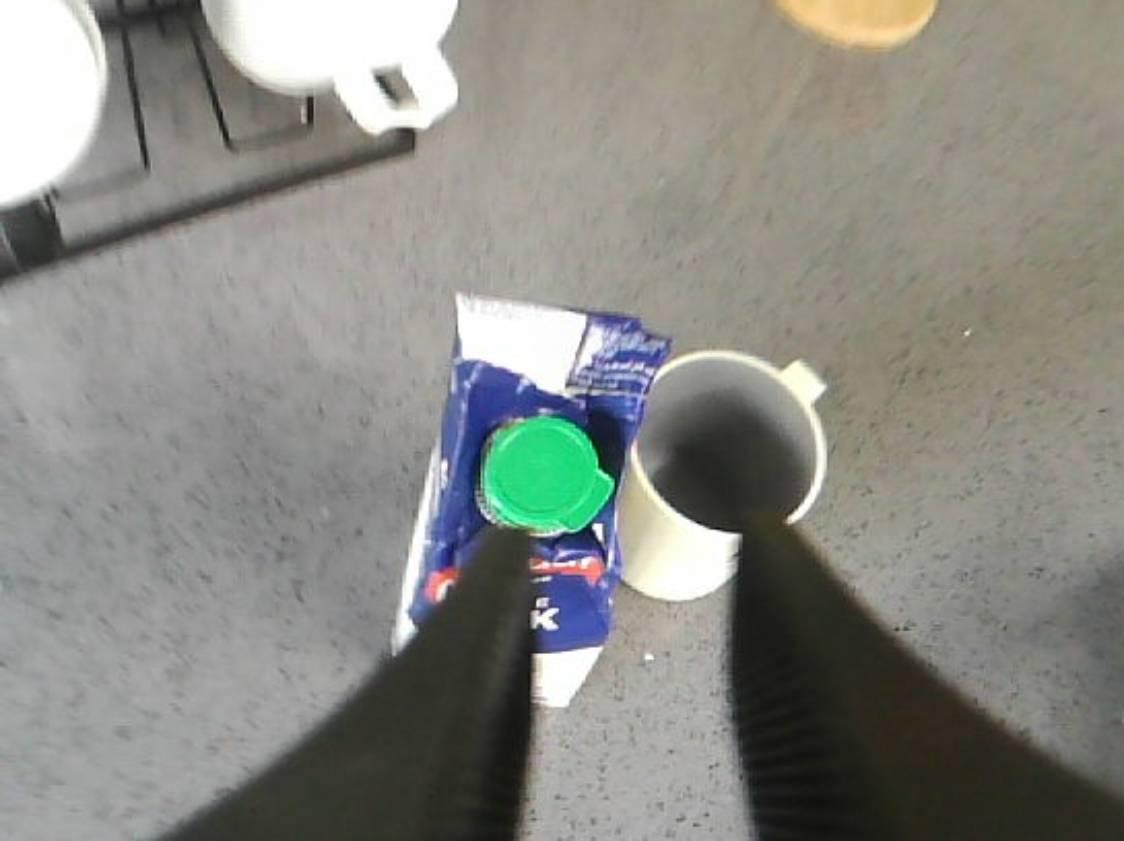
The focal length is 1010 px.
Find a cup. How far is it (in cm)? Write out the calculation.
Position in the image: (731, 413)
Edge pixels: (707, 592), (742, 354)
Size in pixels = sqrt((742 - 707)**2 + (592 - 354)**2) = 241 px
Actual size ~ 11.0 cm
Depth = focal length * actual size / size in pixels = 1010 * 11.0 / 241 = 46.1 cm
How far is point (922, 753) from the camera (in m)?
0.071
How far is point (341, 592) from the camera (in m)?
0.442
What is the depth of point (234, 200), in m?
0.520
